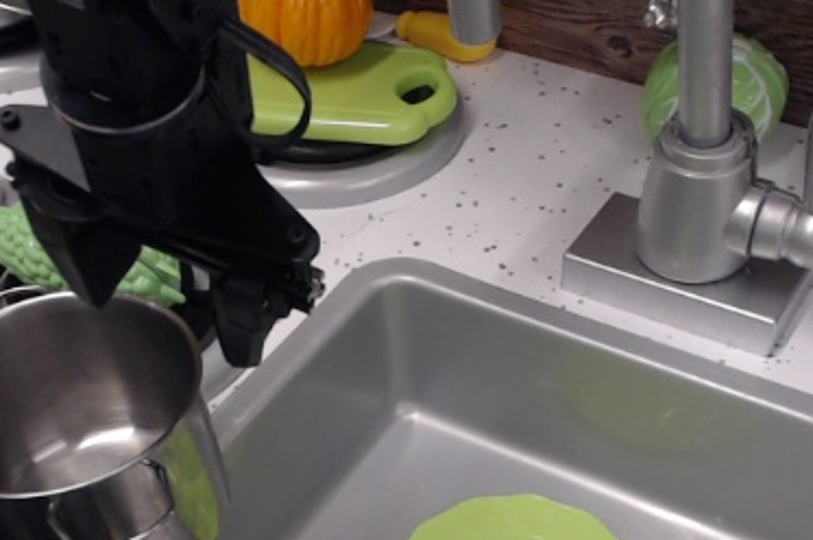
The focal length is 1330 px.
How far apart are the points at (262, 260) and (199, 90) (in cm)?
5.7
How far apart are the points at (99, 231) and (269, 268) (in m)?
0.069
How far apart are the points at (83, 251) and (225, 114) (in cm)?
7.2
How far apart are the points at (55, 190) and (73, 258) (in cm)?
2.4
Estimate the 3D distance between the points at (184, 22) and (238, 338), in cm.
11.3
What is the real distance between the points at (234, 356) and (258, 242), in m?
0.057
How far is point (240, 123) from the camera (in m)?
0.369
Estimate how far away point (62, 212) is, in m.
0.380
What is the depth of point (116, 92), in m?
0.315
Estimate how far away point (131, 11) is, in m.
0.290
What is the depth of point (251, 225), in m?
0.358
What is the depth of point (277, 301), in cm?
38.0
